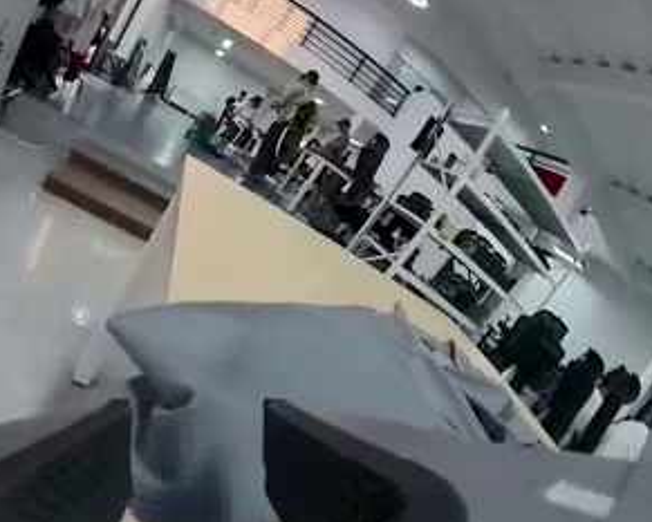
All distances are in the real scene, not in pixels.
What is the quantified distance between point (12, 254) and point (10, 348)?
47.6cm

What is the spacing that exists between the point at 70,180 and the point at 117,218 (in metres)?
0.37

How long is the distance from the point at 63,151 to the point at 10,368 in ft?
6.37

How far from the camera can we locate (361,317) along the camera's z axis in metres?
0.46

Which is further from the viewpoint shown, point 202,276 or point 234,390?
point 202,276

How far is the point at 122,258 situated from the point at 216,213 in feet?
4.21

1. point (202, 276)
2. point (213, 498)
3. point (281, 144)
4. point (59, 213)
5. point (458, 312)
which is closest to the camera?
point (213, 498)

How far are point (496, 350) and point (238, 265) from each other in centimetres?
315.8

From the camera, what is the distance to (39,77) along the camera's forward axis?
176.3 centimetres

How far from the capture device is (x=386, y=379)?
344 millimetres

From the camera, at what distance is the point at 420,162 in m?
2.92

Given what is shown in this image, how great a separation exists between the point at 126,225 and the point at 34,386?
3.893 feet

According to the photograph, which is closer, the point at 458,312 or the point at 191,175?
the point at 191,175

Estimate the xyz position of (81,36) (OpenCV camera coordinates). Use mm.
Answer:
(-1927, -1986, 2017)

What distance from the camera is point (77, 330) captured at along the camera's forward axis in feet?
3.05

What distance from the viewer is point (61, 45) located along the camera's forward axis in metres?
1.79

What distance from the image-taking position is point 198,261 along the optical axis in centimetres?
29.7

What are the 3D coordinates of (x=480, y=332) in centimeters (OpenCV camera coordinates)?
(147.1, 66.2, 331.4)

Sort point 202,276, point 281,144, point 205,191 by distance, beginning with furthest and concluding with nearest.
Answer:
point 281,144 → point 205,191 → point 202,276

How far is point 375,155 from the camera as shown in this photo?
3.30m

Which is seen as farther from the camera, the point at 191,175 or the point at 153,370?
the point at 191,175

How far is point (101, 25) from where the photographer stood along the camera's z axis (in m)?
2.12

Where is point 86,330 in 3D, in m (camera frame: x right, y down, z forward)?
(-0.806, 0.262, 0.959)
